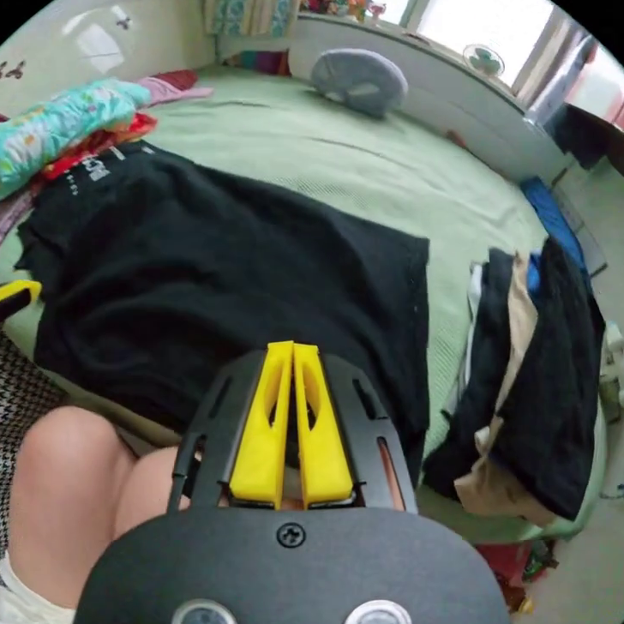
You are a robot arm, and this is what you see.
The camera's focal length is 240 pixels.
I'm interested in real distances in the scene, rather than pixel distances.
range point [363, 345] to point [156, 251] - 309 mm
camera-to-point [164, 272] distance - 280 mm
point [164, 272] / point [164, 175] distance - 221 mm
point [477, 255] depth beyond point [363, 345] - 163 mm
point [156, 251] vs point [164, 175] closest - point [156, 251]
